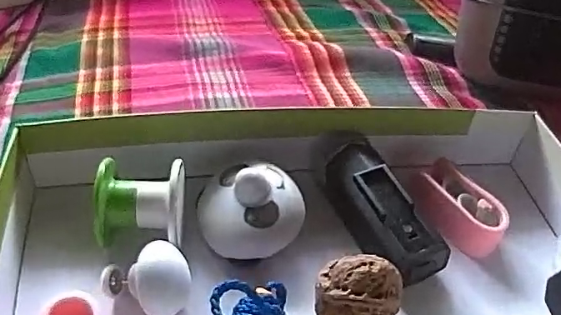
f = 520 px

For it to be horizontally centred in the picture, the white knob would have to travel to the right.
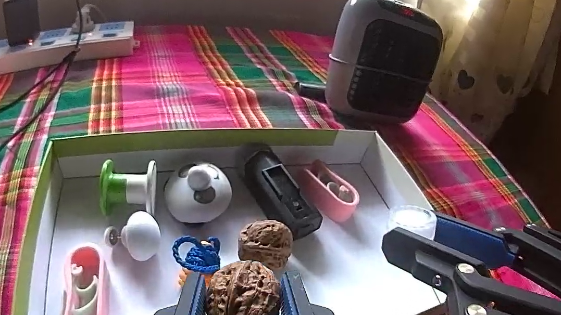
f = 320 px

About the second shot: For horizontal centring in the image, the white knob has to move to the right.
